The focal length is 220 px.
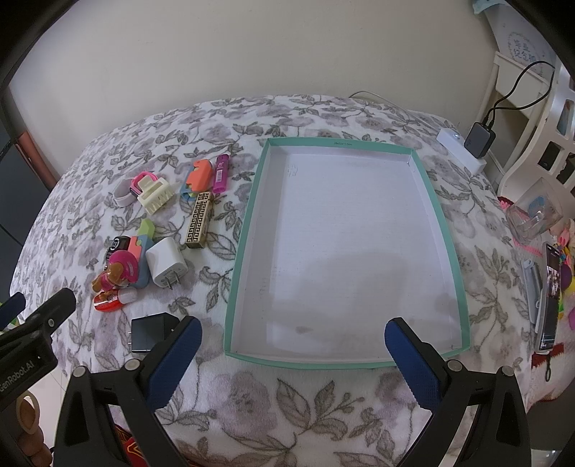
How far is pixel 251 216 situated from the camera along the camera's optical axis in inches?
9.43

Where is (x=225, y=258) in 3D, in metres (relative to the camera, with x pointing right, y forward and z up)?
(-0.074, 0.242, -0.006)

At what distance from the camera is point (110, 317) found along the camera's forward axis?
20.8 cm

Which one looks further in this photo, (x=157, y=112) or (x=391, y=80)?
(x=157, y=112)

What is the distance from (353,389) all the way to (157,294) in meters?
0.234

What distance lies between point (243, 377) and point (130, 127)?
30.59 inches

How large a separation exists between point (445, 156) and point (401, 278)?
29.6cm

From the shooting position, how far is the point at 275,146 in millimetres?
307

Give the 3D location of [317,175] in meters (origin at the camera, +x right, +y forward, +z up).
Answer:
(0.036, 0.292, 0.107)

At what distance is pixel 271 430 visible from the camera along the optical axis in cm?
15.4

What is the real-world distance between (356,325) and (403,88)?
0.566m

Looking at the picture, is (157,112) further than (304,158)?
Yes

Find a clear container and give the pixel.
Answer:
[536,216]

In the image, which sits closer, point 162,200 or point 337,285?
point 337,285

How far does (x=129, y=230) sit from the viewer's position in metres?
0.274

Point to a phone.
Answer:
(551, 298)

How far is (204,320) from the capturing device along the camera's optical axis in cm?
20.9

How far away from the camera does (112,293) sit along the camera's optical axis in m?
0.206

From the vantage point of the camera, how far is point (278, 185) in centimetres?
28.7

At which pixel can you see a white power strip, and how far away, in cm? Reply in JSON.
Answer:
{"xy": [463, 150], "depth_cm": 29.7}

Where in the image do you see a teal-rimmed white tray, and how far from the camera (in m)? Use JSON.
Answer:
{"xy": [247, 236], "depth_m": 0.231}
